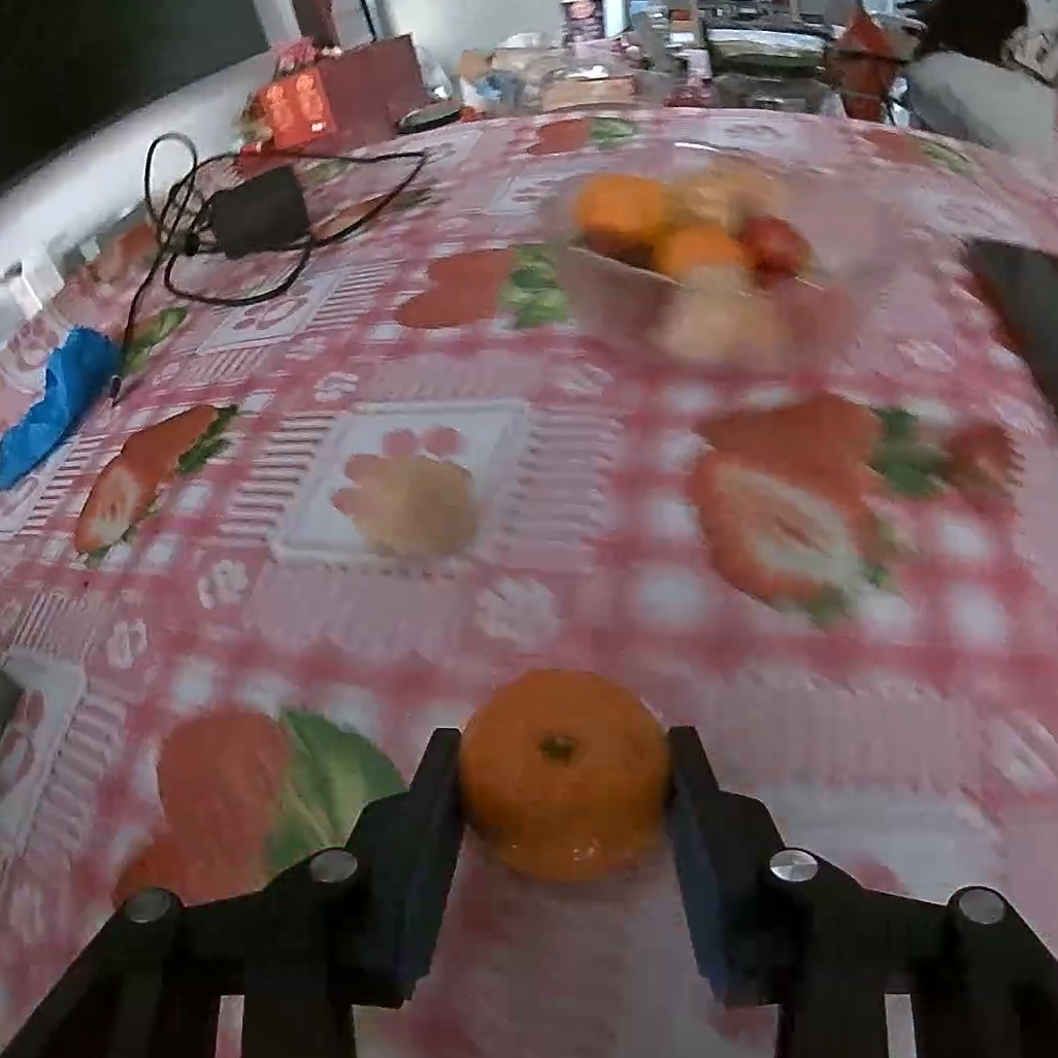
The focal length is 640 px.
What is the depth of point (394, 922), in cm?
6.9
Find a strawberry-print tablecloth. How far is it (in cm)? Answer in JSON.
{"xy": [764, 598], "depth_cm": 14.9}
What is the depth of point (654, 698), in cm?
13.8
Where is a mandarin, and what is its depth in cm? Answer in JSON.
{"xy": [561, 804], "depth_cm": 9.3}
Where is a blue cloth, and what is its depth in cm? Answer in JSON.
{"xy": [51, 403], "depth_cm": 26.6}
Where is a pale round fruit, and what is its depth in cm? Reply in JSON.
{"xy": [420, 504], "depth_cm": 18.4}
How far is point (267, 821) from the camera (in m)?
0.13
